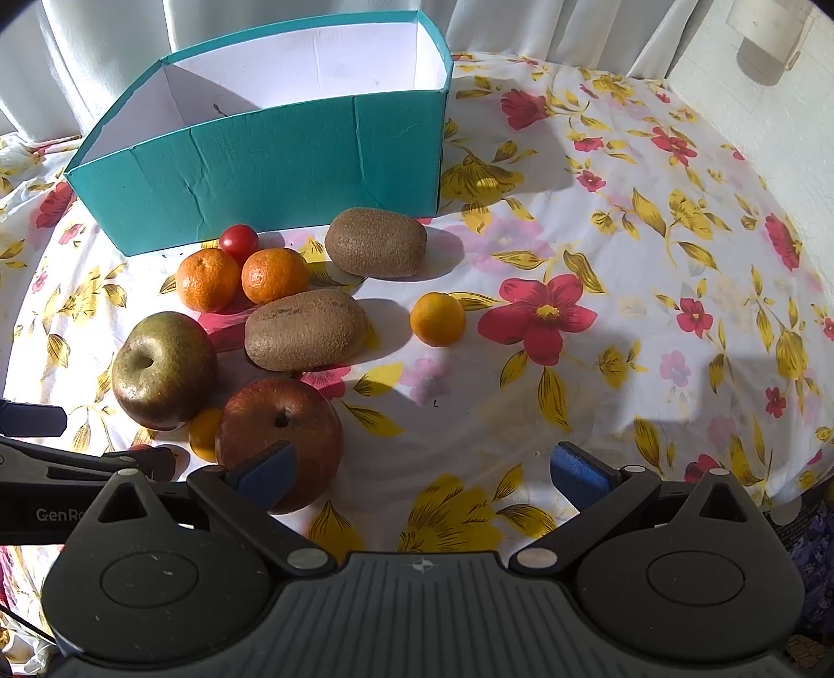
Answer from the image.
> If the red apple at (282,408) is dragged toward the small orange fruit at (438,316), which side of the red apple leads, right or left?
Right
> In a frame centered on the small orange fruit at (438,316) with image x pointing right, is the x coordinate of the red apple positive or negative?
Negative
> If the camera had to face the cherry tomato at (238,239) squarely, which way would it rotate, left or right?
Left
